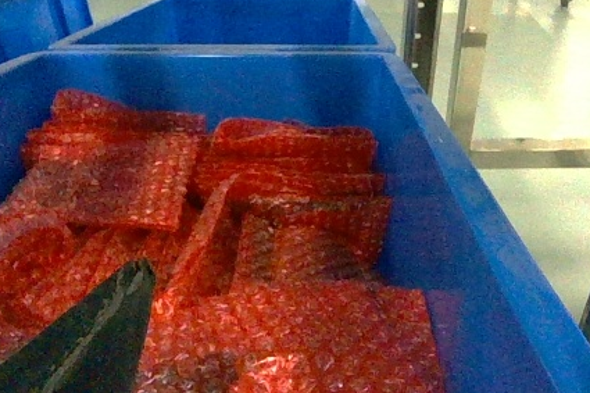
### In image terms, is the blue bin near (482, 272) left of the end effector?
No.

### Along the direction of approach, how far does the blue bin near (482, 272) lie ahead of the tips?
About 8.1 cm.

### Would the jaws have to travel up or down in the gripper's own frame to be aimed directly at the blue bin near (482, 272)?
Down.

